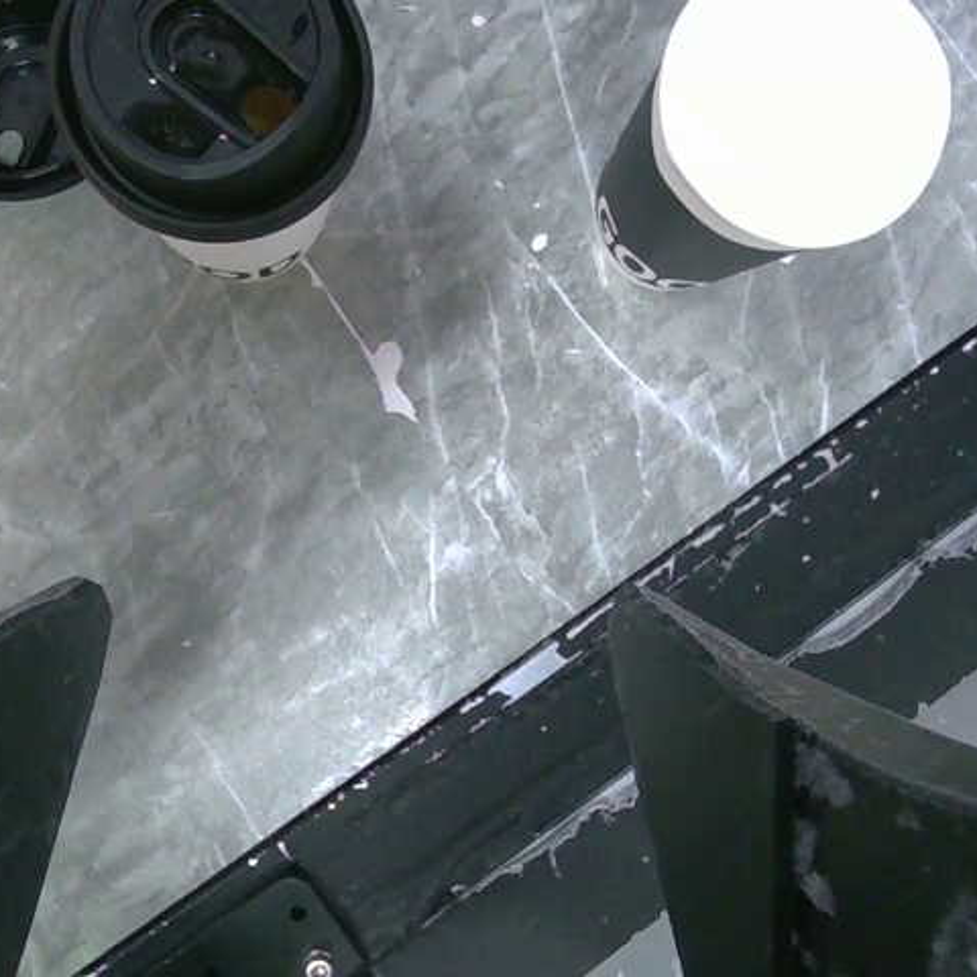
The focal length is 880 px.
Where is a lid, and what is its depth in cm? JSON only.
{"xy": [210, 82], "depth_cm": 23.1}
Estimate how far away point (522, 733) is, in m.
0.354
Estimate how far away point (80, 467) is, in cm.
34.3
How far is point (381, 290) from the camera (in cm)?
35.4
